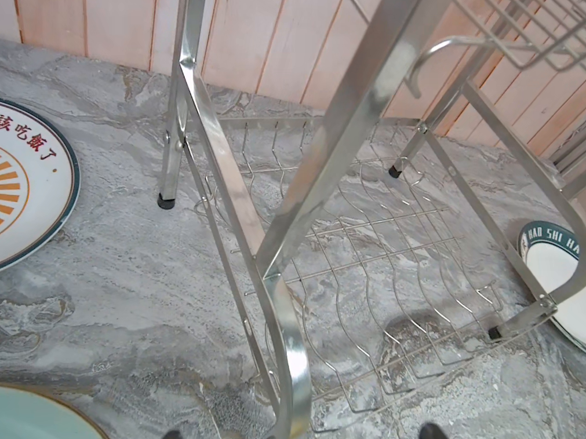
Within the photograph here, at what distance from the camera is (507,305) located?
1.545ft

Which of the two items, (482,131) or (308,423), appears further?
(482,131)

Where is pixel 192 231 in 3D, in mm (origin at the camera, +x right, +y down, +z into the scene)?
(-95, 11, 374)

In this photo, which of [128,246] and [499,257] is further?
[499,257]

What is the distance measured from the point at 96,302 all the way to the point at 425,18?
30.0 cm

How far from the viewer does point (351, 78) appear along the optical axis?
0.121 meters

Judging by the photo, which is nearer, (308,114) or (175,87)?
(175,87)

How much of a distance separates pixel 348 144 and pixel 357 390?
0.269 metres

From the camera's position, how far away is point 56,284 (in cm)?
30.5

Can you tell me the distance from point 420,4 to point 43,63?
45.6cm

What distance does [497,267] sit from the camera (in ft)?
1.658

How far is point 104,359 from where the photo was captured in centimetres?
28.7

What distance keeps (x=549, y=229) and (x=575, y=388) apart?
0.726 ft

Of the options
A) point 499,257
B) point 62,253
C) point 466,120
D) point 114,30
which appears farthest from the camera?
point 466,120

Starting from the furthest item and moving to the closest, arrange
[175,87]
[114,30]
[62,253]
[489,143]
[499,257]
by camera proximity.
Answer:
[489,143]
[499,257]
[114,30]
[62,253]
[175,87]

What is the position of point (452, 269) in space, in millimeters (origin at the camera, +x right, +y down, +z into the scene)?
(196, 57, 473)

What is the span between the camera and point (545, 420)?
0.394m

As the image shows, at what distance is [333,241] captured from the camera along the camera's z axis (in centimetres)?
42.9

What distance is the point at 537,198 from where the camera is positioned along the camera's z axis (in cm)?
64.7

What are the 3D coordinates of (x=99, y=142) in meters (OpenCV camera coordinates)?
(-0.192, -0.072, 0.394)

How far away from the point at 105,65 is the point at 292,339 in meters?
0.411

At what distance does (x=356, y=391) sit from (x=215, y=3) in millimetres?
426

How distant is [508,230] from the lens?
22.21 inches
